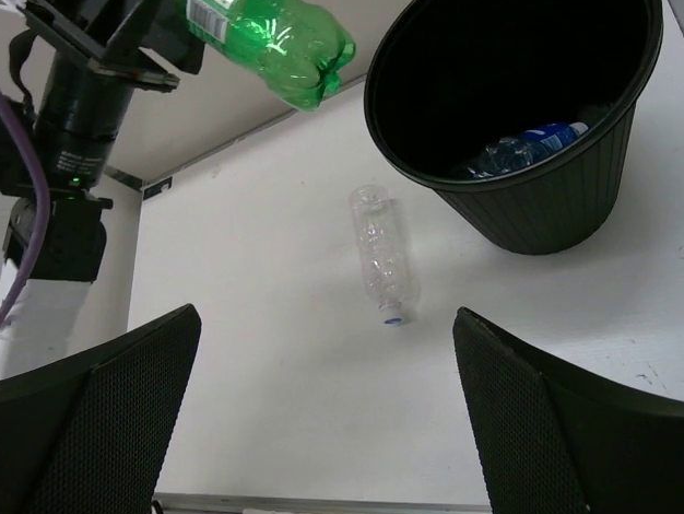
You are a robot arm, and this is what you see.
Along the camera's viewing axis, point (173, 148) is 99.6 centimetres out.
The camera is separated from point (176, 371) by 13.0 centimetres.
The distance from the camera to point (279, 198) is 83.0 centimetres.
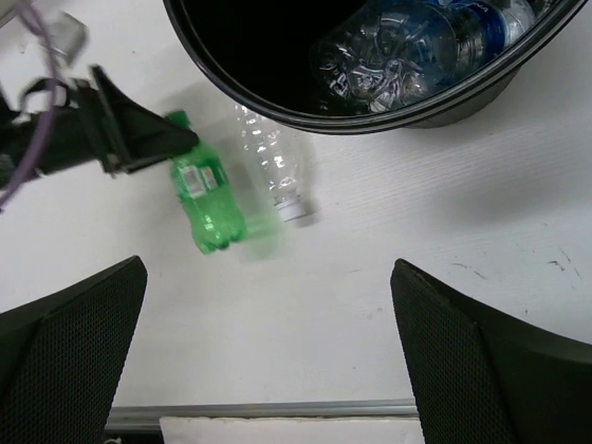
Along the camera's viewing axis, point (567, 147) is 38.9 centimetres out.
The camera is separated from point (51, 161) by 38.7 centimetres.
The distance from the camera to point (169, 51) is 56.7 centimetres.
